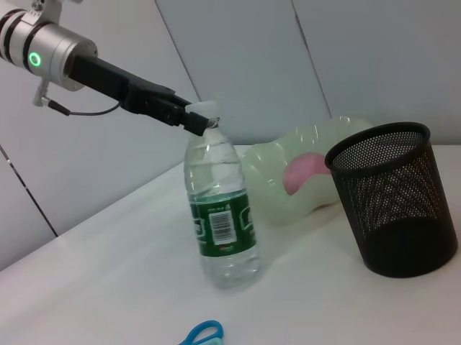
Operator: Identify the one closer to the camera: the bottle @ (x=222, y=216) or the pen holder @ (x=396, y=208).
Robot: the pen holder
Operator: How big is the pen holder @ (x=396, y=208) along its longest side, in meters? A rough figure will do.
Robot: 0.13 meters
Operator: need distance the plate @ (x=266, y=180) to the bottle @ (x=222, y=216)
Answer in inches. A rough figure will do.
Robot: 9 inches
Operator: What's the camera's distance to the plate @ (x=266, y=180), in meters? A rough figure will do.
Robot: 0.63 meters
